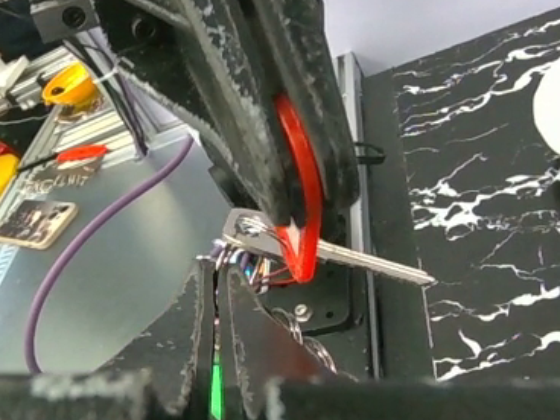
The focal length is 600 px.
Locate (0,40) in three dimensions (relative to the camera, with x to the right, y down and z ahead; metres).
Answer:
(-0.645, -0.393, 1.310)

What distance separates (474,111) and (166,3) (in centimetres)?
48.8

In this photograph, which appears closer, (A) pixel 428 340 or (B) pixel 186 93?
(B) pixel 186 93

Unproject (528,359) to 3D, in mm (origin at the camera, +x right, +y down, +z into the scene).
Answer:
(148, 90, 373)

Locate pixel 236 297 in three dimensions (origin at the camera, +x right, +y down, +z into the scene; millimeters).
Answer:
(-8, 17, 115)

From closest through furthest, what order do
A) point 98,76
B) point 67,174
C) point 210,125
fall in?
point 210,125, point 98,76, point 67,174

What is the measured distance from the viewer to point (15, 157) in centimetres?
239.8

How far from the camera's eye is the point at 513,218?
454mm

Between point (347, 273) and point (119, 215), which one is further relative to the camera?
point (119, 215)

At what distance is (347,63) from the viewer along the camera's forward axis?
72.6 centimetres

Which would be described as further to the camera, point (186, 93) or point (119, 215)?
point (119, 215)

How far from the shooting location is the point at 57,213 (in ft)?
2.477

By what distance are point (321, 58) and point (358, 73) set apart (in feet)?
2.149

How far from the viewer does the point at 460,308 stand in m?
0.419

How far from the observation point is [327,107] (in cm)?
9.0

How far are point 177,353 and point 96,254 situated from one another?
60.7 centimetres

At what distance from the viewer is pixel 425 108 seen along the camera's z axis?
0.595 metres

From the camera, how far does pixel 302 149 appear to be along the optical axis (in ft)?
0.300

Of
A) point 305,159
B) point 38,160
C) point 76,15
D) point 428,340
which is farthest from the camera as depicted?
point 38,160

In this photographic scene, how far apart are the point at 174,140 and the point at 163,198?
0.389 feet

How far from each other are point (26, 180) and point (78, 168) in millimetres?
132

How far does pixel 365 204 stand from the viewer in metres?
0.530

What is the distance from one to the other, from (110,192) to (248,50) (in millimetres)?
695
